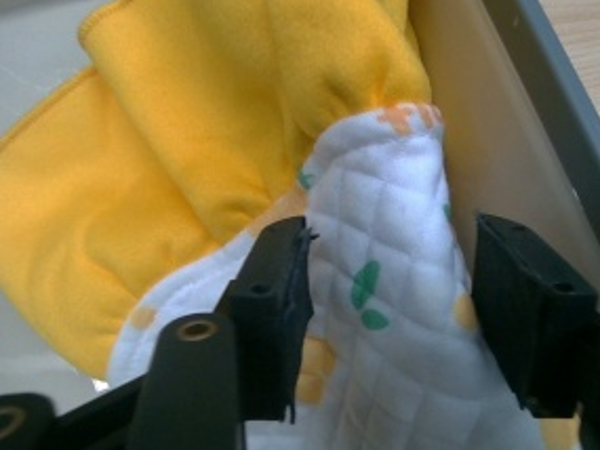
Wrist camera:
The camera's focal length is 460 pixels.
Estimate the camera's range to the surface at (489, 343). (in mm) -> ~76 mm
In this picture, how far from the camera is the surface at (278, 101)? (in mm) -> ~107 mm
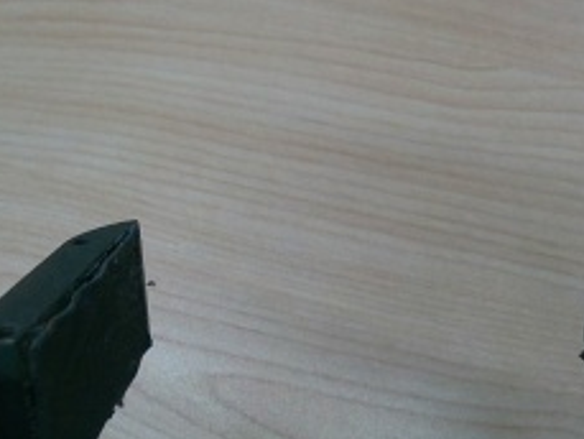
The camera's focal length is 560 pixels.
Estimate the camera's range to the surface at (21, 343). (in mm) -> ~65 mm
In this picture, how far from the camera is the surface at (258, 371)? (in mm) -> ~136 mm
